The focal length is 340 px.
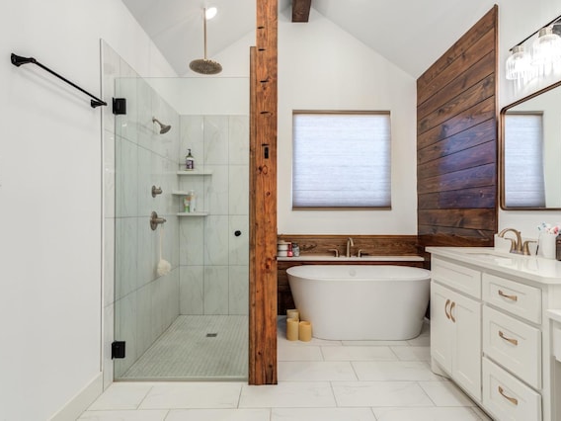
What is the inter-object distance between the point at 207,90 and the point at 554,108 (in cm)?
219

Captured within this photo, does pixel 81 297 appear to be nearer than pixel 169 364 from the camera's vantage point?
Yes

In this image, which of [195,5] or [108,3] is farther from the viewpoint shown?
[195,5]

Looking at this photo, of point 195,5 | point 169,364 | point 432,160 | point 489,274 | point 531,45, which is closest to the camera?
point 489,274

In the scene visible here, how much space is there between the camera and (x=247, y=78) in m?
2.28

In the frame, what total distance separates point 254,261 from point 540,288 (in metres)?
1.50

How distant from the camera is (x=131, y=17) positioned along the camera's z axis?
98.1 inches

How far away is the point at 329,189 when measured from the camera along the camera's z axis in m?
3.77

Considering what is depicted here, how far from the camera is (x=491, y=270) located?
1.71m

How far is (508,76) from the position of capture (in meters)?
2.20

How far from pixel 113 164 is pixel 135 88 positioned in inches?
23.6

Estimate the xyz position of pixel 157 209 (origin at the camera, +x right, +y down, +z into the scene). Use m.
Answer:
(-0.94, -0.01, 2.59)

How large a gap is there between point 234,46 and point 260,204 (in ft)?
7.91

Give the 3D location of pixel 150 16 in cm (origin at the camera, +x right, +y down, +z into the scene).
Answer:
(-100, -150, 262)

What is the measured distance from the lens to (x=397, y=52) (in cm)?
361

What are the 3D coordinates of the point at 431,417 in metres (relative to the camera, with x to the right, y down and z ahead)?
(0.82, 1.13, 1.83)

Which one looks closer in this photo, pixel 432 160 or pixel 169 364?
pixel 169 364

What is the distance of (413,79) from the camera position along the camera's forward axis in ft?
12.4

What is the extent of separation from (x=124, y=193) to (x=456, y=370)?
2.40 metres

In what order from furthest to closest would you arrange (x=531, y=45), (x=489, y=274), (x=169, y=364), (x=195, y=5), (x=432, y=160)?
(x=432, y=160), (x=195, y=5), (x=169, y=364), (x=531, y=45), (x=489, y=274)

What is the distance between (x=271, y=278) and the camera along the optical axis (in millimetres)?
2208

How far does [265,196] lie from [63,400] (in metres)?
1.52

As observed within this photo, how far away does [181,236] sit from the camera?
8.70 ft
